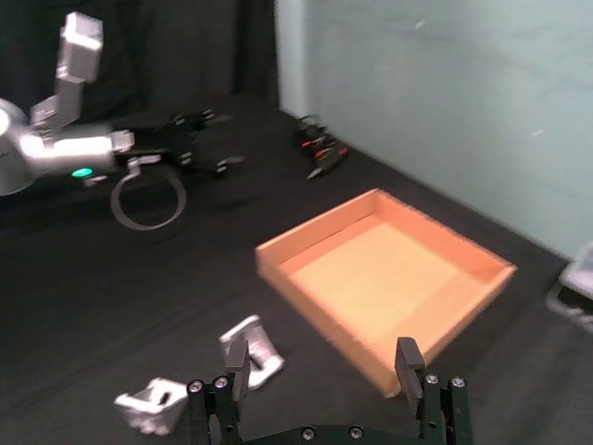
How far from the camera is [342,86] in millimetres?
1048

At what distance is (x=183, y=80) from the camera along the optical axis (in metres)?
0.907

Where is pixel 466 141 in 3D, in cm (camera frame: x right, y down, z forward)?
(37.8, -18.1, 80.3)

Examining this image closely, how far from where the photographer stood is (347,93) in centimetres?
104.0

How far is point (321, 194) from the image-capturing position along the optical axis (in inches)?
22.47

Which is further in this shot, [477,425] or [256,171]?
[256,171]

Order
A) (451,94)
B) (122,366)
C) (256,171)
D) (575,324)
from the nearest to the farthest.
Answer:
(122,366), (575,324), (256,171), (451,94)

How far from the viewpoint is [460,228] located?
1.679 feet

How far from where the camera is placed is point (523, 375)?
34.3cm

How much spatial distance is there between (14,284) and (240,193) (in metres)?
0.302

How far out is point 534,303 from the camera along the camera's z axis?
411mm

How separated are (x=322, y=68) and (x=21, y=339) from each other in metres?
0.995

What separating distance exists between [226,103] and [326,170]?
0.385m

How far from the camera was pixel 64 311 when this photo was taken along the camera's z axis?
1.243 ft

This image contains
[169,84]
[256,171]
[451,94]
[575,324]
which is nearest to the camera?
[575,324]

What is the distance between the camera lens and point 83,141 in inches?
15.70

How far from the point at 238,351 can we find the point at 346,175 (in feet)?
1.634

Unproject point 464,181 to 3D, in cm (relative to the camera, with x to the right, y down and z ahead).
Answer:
(39.2, -9.7, 84.3)

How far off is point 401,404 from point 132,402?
219 millimetres

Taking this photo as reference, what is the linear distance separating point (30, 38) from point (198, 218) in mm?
574

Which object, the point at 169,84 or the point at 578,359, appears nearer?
the point at 578,359

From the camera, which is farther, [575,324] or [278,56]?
[278,56]

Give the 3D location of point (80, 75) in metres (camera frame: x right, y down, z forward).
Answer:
(-0.211, -0.144, 0.353)
